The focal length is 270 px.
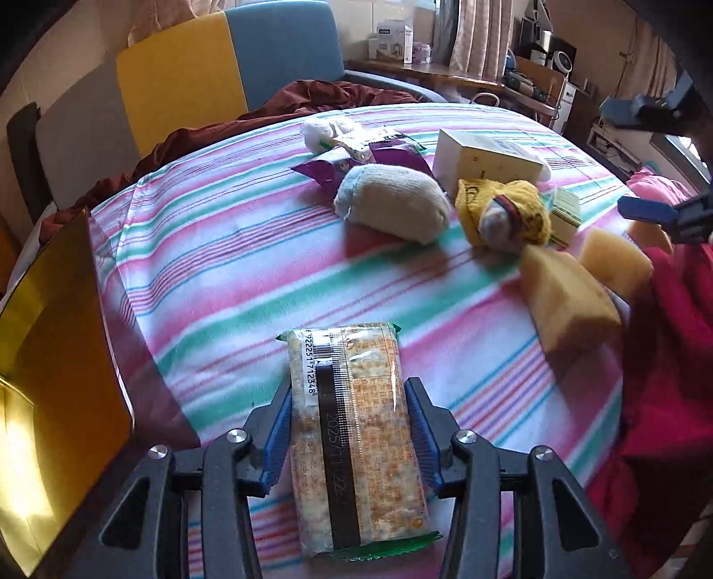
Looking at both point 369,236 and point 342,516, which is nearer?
point 342,516

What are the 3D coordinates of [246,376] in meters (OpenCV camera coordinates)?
(-0.055, 0.035, 0.133)

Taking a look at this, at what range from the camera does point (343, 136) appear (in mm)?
256

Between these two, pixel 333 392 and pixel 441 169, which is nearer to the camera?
pixel 333 392

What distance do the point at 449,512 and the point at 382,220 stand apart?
0.179m

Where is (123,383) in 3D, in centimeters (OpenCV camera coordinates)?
(-8.8, 2.9, 7.6)

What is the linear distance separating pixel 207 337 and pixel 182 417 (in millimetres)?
51

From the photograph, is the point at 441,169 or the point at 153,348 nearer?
the point at 153,348

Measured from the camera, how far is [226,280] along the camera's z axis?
0.170 m

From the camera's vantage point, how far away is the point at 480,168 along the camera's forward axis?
0.198 meters

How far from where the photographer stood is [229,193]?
0.770 ft

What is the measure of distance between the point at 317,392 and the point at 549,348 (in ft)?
0.455

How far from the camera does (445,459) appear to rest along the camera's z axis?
0.222ft

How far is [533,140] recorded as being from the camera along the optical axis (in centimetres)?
37.4

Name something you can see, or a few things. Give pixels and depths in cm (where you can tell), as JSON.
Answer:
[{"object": "chair", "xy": [223, 80]}, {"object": "striped cloth", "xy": [223, 267], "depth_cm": 17.7}, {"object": "cluttered desk", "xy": [446, 67]}, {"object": "yellow sock ball", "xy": [504, 214], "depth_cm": 15.4}, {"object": "white sock ball", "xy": [392, 203], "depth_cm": 17.0}, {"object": "shiny yellow container", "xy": [54, 370]}]

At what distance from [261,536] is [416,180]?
0.227 m

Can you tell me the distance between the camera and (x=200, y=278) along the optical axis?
0.172 m

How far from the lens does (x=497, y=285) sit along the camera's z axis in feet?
0.549
